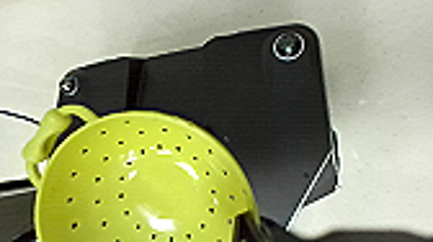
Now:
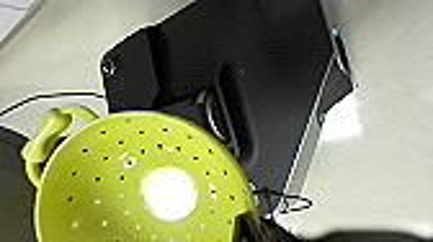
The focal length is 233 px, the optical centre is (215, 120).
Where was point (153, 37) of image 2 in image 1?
[134, 68]
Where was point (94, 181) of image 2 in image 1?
moved
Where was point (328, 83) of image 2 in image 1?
[319, 180]
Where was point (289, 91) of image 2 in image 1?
[276, 177]
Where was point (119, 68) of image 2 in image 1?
[84, 88]
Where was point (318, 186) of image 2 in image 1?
out of view
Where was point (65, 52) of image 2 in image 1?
[27, 51]
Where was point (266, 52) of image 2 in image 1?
[258, 126]
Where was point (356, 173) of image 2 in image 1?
out of view
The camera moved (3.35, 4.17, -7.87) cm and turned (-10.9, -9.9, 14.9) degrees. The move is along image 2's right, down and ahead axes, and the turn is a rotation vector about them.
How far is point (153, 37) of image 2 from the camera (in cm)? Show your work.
Same point in image 1: (134, 68)
Lens distortion: small
Corrected for the turn = (134, 68) rotated by (10.9, 9.9, -14.9) degrees = (157, 41)
Parallax in x = 157 - 153 = 4 px, too small to triangulate
Depth by eye ≈ 65.6 cm
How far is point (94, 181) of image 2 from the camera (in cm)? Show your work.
Same point in image 1: it moved, so can't triangulate
Depth by eye ≈ 14.5 cm
